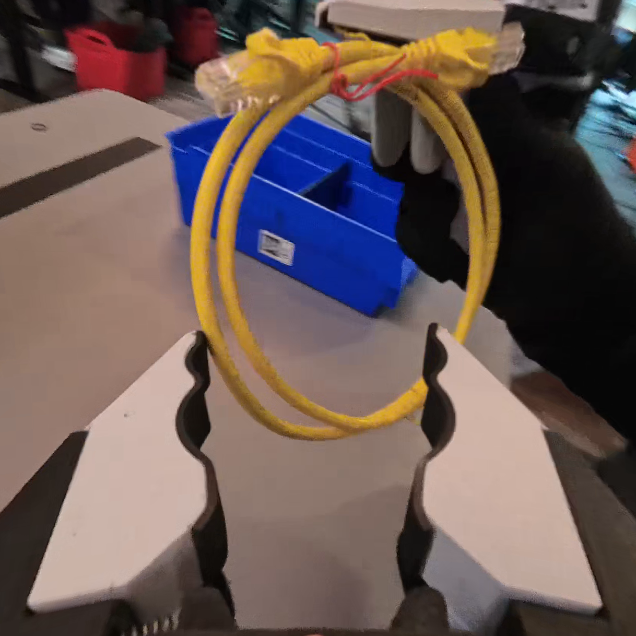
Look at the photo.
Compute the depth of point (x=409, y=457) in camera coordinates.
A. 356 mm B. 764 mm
A.
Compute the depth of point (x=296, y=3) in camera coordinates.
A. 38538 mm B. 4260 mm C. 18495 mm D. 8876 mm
B.
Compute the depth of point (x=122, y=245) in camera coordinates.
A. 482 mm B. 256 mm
A.
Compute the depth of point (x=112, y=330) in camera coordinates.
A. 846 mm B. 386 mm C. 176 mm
B.
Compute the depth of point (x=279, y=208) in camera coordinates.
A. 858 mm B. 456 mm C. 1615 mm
B.
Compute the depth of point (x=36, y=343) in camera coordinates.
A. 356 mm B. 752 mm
A.
